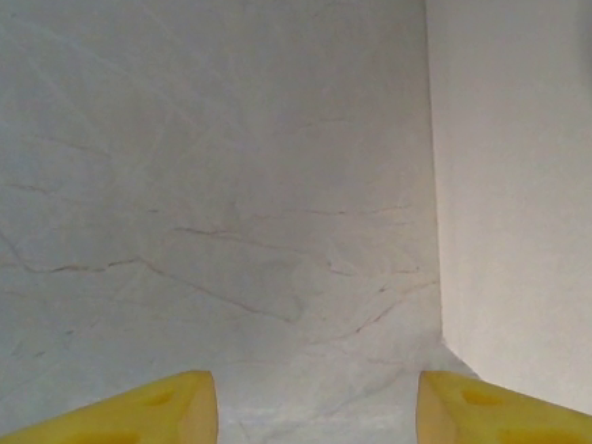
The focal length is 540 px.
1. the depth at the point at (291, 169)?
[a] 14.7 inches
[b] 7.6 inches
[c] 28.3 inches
b
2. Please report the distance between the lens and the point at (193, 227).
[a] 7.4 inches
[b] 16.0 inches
a
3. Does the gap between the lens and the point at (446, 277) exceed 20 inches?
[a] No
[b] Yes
a
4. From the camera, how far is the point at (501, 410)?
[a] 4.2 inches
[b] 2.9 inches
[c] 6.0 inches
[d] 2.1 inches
b
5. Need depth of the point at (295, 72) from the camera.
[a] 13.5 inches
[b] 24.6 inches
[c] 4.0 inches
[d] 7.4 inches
d
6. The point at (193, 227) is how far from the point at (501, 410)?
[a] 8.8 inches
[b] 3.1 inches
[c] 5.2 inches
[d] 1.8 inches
c
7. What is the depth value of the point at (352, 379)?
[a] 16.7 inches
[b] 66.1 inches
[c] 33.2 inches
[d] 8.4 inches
d
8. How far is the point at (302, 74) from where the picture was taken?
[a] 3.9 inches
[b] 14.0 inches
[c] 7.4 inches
c
